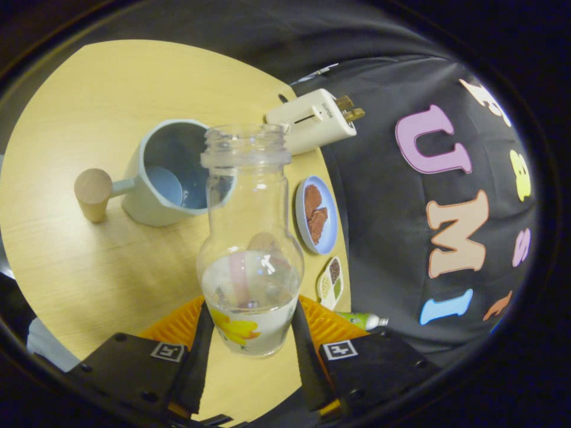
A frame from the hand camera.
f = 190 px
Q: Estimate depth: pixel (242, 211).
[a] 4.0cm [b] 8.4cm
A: b
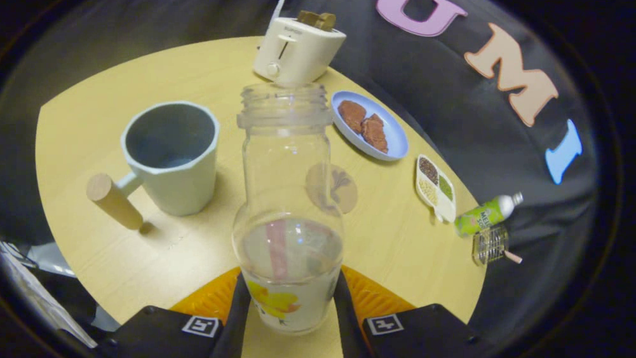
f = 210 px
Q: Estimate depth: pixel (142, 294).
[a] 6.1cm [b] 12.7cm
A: b
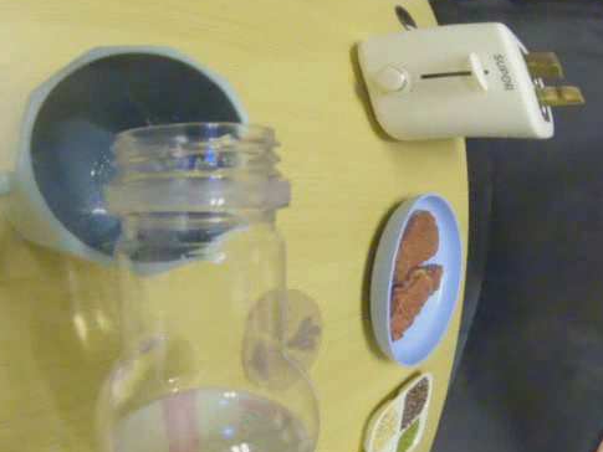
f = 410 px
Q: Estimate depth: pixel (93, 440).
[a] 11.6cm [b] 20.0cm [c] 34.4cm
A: b
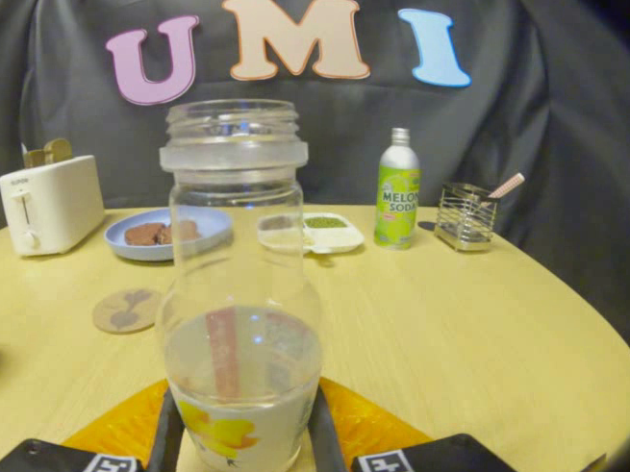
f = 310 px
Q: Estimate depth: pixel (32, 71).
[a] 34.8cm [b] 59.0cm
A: b
